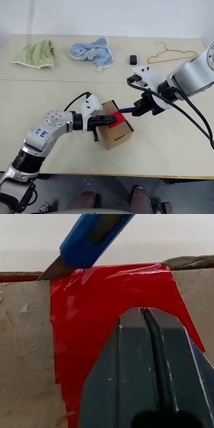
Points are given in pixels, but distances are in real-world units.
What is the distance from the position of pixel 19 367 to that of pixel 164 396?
2.05 inches

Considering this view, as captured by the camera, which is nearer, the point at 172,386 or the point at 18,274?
the point at 172,386

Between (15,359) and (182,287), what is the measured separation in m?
0.062

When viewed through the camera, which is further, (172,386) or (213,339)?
(213,339)

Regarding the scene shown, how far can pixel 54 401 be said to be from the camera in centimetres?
8.9

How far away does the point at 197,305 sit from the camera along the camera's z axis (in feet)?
0.352

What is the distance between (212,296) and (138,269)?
1.12 inches

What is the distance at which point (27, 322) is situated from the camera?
0.105 meters

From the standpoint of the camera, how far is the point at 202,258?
0.429 feet

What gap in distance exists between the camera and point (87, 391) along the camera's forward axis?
0.070 meters

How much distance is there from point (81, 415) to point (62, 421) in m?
0.023

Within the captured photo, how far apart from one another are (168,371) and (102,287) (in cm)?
5.3

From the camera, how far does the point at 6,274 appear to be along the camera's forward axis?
12.4 cm

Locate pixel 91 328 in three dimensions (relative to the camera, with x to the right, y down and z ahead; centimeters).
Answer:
(-0.5, 0.2, 10.0)

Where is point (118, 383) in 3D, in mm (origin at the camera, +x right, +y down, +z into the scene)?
(2, 12, 62)

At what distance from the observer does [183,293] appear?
109 mm

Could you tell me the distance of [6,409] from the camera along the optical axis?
0.293ft

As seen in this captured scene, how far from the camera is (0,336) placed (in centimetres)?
10.2

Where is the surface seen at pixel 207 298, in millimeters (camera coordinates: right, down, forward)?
(36, -8, 108)

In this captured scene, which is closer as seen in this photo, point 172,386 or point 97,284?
point 172,386

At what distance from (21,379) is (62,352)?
14 millimetres
